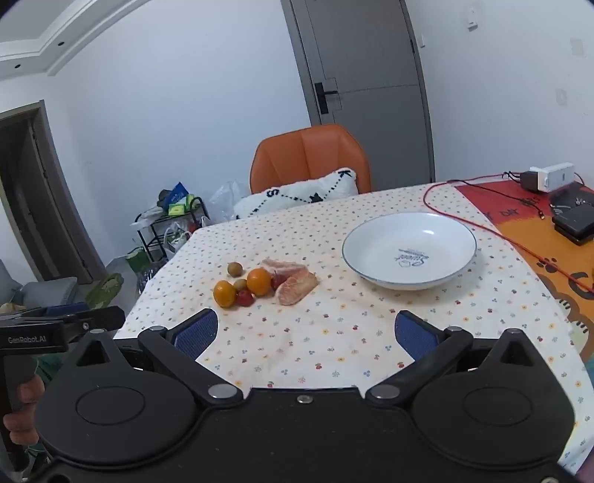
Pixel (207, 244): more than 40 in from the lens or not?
no
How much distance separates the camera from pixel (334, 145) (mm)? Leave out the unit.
1080
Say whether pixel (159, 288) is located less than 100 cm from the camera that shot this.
yes
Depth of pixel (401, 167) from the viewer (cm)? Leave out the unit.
200.1
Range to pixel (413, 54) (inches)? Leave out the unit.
61.3
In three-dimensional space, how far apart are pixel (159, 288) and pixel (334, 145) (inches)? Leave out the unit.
34.0
